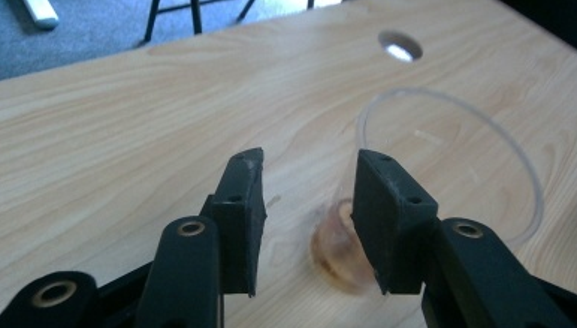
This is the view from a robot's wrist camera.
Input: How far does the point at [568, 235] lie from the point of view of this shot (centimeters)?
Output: About 23.9cm from the camera.
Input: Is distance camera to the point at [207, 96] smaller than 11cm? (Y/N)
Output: N
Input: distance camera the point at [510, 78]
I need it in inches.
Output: I'd say 13.7in.
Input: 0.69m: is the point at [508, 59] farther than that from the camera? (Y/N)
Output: N
